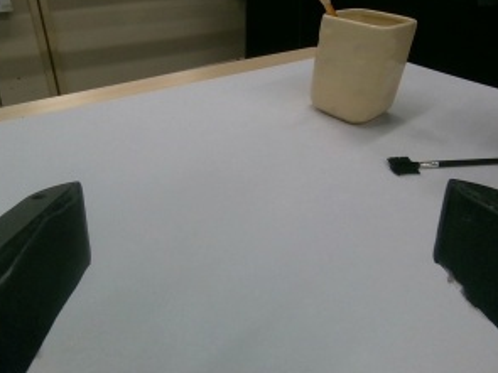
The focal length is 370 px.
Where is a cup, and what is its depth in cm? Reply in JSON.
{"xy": [365, 36], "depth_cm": 36.9}
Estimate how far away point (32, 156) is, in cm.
34.3
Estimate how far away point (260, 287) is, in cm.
22.9
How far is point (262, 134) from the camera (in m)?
0.40
